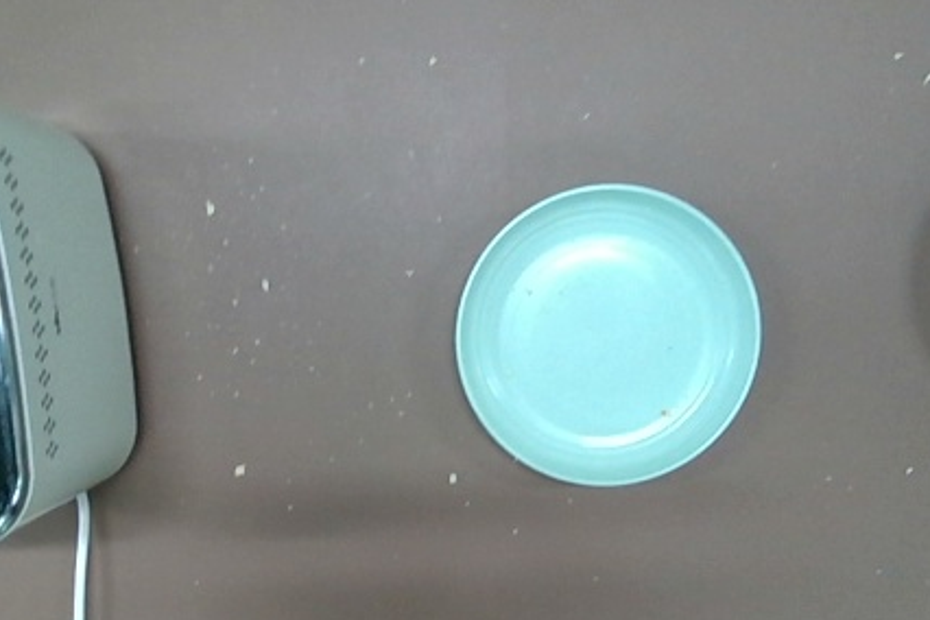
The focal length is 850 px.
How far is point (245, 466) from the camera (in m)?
0.603
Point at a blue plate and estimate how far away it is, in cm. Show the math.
Location: (607, 332)
Endpoints: (457, 336), (758, 336)
Size in pixels = 758 - 457 = 301 px
Real size ≈ 19.8 cm
Distance = focal length × real size / size in pixels = 850 × 19.8 / 301 = 55.9 cm
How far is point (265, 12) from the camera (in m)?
0.568
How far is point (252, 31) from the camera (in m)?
0.570
